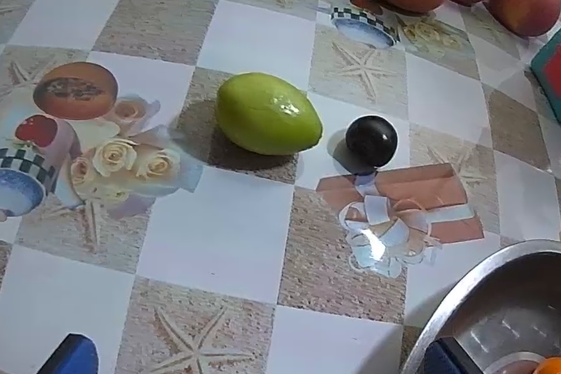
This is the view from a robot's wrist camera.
If the dark plum were pushed directly away from the centre of the photo, which way would it move in the image, left or right?
right

Pushing the green fruit at pixel (268, 122) away from the dark plum: left or right, camera view?
left

After the wrist spins the camera 180 degrees about its viewing axis, where does the steel bowl at pixel (436, 323) appear, left or right?
left

